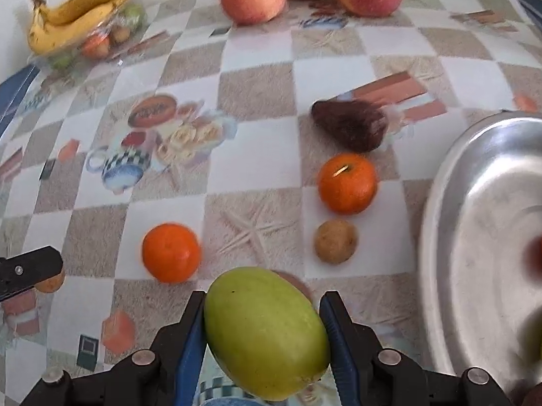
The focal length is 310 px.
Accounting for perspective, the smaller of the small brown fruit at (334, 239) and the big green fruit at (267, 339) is the small brown fruit.
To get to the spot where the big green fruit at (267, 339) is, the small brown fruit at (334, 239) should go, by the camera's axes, 3.7 cm left, 2.6 cm down and 7.1 cm back.
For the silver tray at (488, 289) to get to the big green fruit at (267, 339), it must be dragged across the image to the left.
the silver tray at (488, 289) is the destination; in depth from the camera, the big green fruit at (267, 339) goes farther
